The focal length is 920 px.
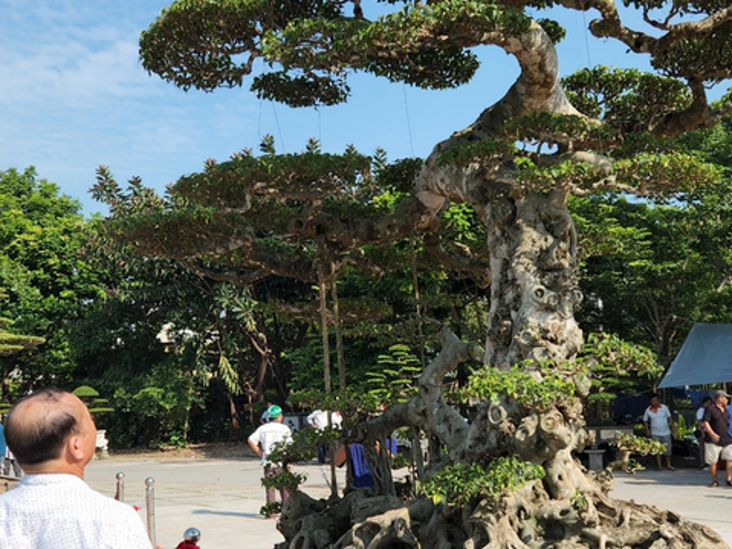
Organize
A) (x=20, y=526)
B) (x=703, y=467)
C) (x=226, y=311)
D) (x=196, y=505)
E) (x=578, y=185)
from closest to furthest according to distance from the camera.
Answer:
(x=20, y=526) → (x=578, y=185) → (x=196, y=505) → (x=703, y=467) → (x=226, y=311)

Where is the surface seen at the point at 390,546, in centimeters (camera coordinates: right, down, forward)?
(14, 158, 547)

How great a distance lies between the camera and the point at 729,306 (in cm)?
2139

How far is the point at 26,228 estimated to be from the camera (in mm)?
28801

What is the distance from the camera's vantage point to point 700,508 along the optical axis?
37.1ft

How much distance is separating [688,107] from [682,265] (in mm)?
15279

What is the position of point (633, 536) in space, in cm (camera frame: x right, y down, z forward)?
(139, 136, 496)

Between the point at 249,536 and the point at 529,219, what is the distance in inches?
232

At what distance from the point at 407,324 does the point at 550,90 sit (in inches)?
69.6

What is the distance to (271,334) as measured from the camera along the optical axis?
89.6 ft

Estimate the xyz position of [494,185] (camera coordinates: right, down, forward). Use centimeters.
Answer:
(77, -54, 561)

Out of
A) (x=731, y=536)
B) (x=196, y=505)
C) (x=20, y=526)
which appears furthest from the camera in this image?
(x=196, y=505)

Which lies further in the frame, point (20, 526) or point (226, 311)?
point (226, 311)

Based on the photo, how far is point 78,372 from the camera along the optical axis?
2764cm

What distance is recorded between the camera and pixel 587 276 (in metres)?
21.2

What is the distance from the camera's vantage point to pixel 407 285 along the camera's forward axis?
58.5 ft

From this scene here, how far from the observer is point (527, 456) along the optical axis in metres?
5.13

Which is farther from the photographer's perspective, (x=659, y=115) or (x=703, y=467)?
(x=703, y=467)

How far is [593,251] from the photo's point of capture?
267 inches

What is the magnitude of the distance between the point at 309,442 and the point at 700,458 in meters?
12.5

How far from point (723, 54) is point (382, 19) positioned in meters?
2.22

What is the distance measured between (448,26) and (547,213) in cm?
127

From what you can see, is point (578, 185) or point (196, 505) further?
point (196, 505)
